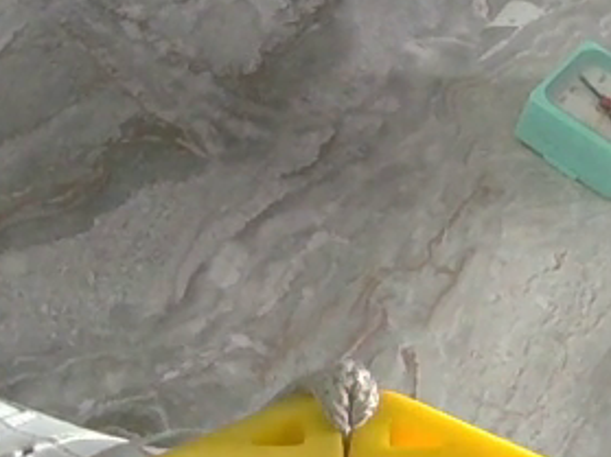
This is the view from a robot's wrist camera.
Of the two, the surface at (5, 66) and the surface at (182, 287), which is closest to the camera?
surface at (182, 287)
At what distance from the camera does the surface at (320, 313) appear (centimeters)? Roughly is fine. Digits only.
38
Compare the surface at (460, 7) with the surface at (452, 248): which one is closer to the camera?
surface at (452, 248)
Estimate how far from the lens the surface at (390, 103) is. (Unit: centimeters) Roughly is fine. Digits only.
45
